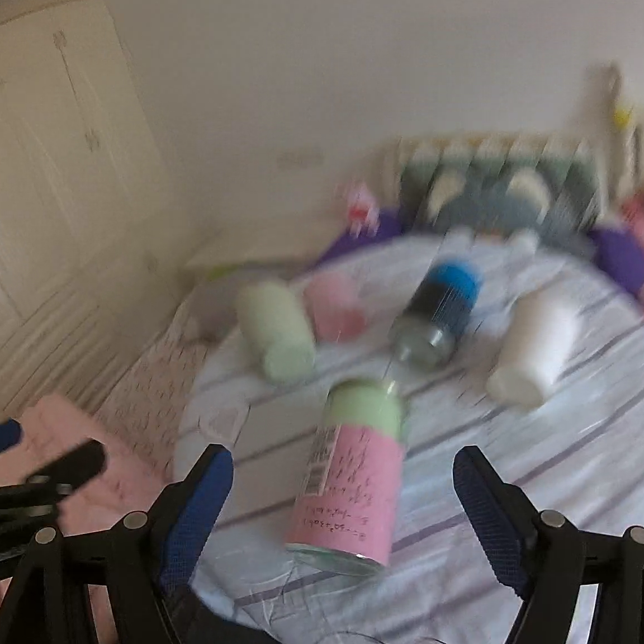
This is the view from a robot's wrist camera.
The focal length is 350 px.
The vector from the pink cup at pixel 330,294 to the white paper cup at pixel 544,327 has a length of 22.8 cm.
The span of the pink cup at pixel 330,294 from edge to edge is 5.8 cm.
The span of the pale green cup at pixel 274,324 from edge to edge is 6.9 cm.
